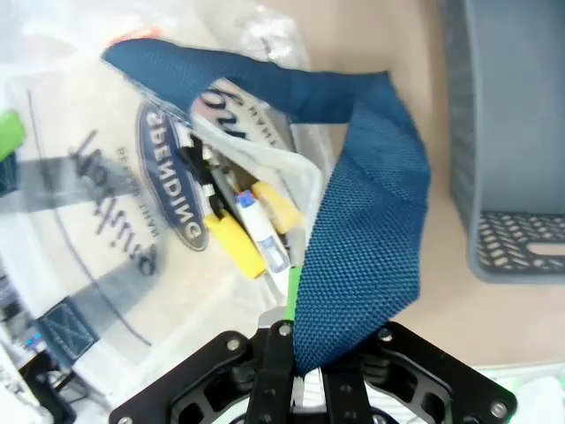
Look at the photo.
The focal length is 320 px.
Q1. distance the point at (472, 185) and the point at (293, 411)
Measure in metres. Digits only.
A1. 0.145

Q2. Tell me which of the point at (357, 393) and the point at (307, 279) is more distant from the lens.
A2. point at (307, 279)

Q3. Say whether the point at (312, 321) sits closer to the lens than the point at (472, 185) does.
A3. Yes

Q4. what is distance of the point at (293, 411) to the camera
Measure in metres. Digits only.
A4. 0.076

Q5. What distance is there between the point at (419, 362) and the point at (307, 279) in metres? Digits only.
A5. 0.046

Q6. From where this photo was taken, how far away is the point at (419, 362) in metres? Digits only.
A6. 0.085

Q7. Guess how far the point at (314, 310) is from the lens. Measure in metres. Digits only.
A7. 0.101

